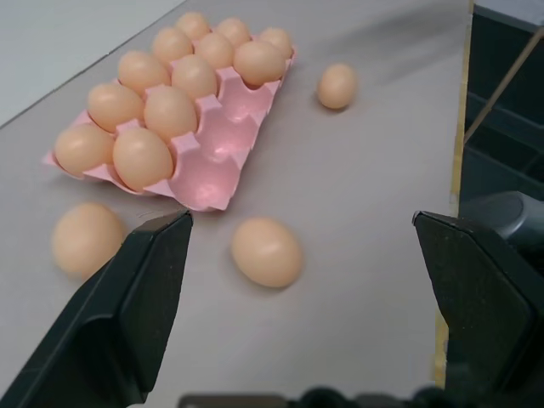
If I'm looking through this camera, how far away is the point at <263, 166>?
28 centimetres
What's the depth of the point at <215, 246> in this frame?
22 centimetres
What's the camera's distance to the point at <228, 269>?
21 centimetres
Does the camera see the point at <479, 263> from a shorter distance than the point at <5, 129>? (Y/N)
Y
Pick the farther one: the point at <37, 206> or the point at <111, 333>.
The point at <37, 206>
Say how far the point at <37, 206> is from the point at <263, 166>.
17 centimetres
